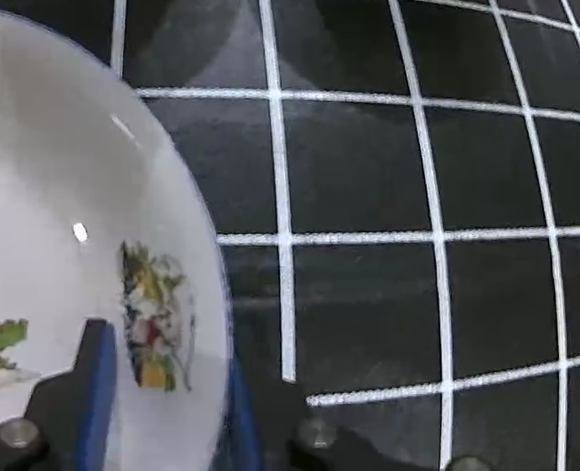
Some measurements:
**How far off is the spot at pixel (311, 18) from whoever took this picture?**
about 17.6 cm

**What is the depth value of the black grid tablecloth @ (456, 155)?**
about 17.3 cm

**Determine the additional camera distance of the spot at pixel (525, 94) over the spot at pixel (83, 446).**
about 11.5 cm

